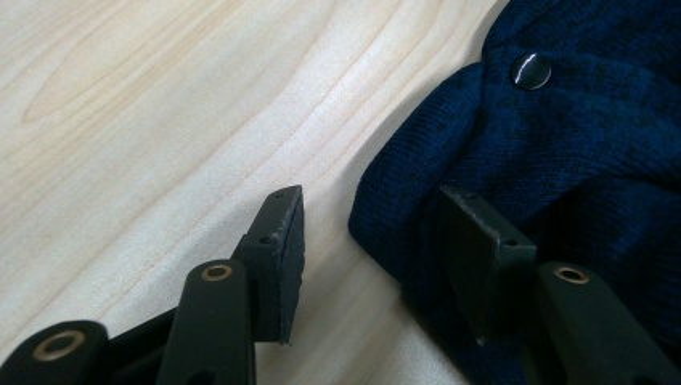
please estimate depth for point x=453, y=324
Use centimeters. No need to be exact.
10 centimeters
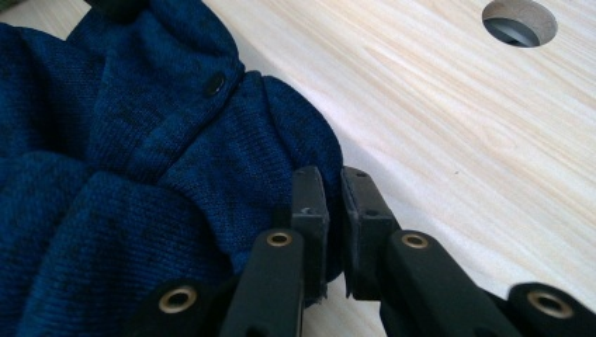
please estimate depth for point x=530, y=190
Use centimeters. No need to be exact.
17 centimeters
